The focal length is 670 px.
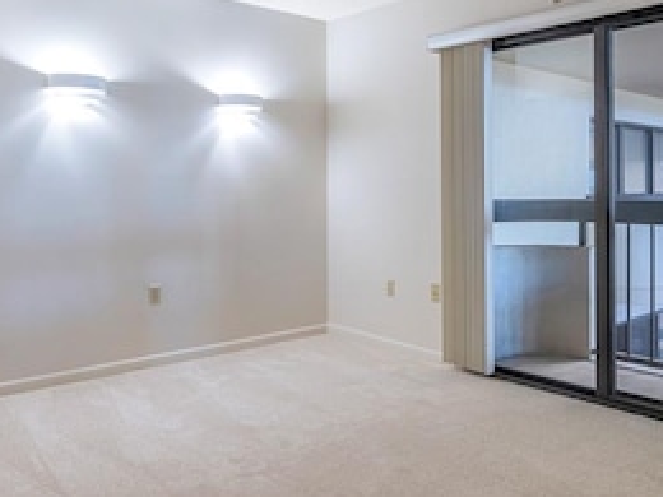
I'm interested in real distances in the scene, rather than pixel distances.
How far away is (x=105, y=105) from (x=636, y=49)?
307 cm

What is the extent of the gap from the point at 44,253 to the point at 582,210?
3012mm

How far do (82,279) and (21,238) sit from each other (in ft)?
1.33

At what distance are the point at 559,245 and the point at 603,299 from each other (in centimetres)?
57

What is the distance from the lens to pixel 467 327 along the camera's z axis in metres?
4.06

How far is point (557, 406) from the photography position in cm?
342

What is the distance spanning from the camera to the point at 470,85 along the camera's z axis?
3.91 meters

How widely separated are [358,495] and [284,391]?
1337 millimetres

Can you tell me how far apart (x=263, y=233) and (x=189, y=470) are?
7.24ft

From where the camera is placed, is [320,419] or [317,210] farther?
[317,210]

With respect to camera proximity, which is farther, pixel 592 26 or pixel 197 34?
pixel 197 34

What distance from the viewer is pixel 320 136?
5.03m

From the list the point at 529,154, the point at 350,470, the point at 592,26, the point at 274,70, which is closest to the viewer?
the point at 350,470

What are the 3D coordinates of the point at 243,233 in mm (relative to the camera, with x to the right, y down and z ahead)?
(-570, -125, 4709)

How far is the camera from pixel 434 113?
4.22 metres

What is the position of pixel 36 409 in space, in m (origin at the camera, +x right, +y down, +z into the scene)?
(-1.46, 0.79, 3.70)

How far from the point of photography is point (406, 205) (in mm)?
4476

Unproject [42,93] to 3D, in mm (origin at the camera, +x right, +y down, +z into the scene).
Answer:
(-1586, -888, 3903)

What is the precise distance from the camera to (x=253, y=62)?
467 centimetres

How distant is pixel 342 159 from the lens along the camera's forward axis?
16.2 feet

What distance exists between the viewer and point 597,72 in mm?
3330

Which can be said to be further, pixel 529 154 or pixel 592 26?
pixel 529 154

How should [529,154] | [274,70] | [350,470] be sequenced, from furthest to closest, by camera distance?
[274,70] → [529,154] → [350,470]
